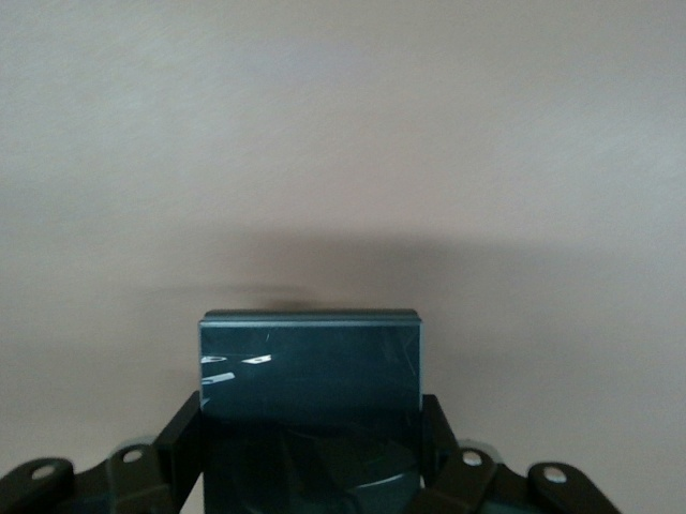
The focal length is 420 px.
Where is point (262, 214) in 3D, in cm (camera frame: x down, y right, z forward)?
(-2.0, -3.7, 18.5)

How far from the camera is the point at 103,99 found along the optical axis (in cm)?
17.0

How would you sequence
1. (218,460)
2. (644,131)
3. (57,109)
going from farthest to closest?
(644,131) → (57,109) → (218,460)

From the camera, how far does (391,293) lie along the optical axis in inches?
7.79

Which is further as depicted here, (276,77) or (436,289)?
(436,289)

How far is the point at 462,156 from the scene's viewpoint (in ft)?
0.621

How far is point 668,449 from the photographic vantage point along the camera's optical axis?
23.1cm

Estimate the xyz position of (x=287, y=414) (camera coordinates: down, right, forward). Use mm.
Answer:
(50, -18, 131)

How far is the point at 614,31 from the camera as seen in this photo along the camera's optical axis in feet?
0.610

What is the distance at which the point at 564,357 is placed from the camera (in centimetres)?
21.4

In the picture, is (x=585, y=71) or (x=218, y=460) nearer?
(x=218, y=460)

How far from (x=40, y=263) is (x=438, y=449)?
0.179m

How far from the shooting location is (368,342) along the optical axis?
0.131 metres

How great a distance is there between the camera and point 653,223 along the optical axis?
0.205 metres

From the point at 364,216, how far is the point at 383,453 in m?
0.100

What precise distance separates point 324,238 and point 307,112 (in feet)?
0.181

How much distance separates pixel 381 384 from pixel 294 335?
32 millimetres

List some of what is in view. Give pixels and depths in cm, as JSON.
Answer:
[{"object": "black phone", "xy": [309, 359], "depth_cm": 13.1}]
